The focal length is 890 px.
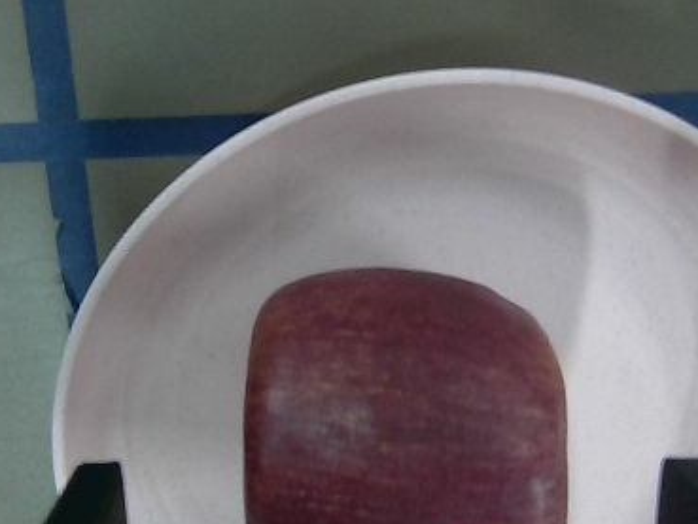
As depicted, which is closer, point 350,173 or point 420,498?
point 420,498

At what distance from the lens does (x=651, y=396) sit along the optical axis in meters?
0.242

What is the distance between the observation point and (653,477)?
25.0 centimetres

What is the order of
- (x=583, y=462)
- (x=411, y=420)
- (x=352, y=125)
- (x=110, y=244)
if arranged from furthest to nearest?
(x=583, y=462) > (x=110, y=244) > (x=352, y=125) > (x=411, y=420)

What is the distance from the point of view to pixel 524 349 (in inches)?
6.92

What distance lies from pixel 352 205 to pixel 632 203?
0.221 ft

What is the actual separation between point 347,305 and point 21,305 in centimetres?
10.3

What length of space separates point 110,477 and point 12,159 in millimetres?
112

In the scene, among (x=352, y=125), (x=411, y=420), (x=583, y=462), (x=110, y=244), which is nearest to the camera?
(x=411, y=420)

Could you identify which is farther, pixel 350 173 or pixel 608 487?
pixel 608 487

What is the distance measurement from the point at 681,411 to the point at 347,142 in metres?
0.120

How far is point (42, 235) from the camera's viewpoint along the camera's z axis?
0.225 m

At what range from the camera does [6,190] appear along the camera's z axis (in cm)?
22.0

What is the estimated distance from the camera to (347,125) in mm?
198

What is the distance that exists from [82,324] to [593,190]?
125 mm

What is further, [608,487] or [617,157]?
[608,487]

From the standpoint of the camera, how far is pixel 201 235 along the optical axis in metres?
0.212

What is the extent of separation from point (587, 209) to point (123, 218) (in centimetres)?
11.6

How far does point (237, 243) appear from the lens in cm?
21.8

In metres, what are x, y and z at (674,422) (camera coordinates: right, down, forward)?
(0.089, 0.044, 0.244)

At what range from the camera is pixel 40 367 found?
0.239 metres

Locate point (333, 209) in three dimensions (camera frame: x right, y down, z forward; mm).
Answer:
(-4, -13, 218)

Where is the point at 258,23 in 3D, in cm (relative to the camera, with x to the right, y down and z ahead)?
(-2.1, -5.6, 20.8)
